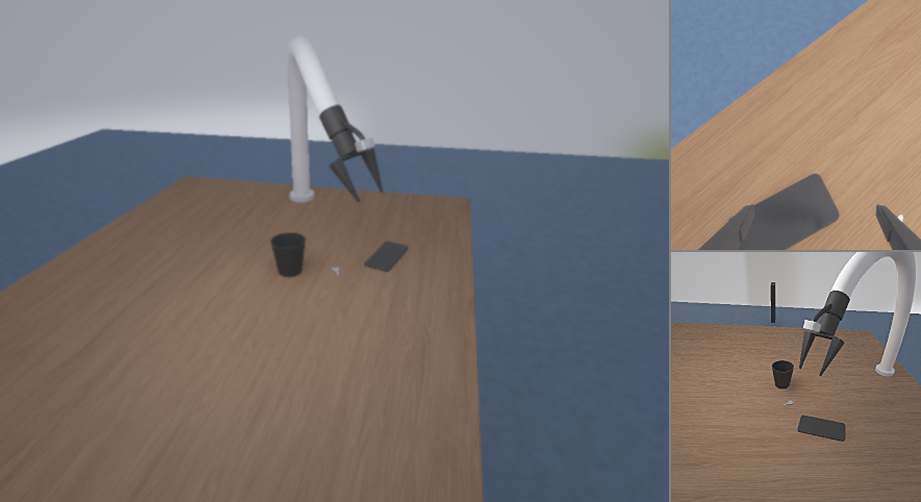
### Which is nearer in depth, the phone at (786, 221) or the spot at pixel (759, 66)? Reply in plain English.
Weighing the phone at (786, 221) against the spot at pixel (759, 66) for camera distance, the nearer is the phone at (786, 221).

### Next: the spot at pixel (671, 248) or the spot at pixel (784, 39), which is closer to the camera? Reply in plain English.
Of the spot at pixel (671, 248) and the spot at pixel (784, 39), the camera is closer to the spot at pixel (671, 248).

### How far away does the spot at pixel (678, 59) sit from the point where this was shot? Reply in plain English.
The estimated depth of the spot at pixel (678, 59) from the camera is 1858 mm.

